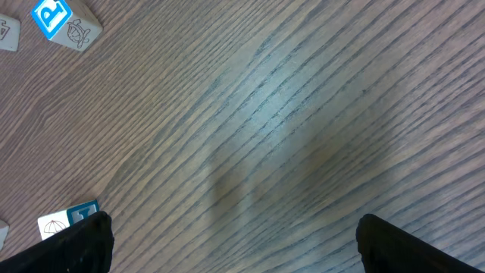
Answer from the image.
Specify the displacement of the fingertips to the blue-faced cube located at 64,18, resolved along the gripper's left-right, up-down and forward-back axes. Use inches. The blue-faced cube located at 64,18 is 5 inches to the left, 3 inches up and 5 inches forward.
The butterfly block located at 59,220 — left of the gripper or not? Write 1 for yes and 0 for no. 1
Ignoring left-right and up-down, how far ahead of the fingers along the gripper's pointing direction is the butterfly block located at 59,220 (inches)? 3 inches more.
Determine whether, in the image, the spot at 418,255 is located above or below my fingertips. The spot at 418,255 appears below the fingertips in the image.
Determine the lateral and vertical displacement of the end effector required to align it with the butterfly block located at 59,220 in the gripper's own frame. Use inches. To line the gripper up with the butterfly block located at 59,220 in its own frame, it should move 6 inches to the left and 3 inches down.
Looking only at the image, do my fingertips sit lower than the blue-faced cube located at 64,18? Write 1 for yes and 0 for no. 1.
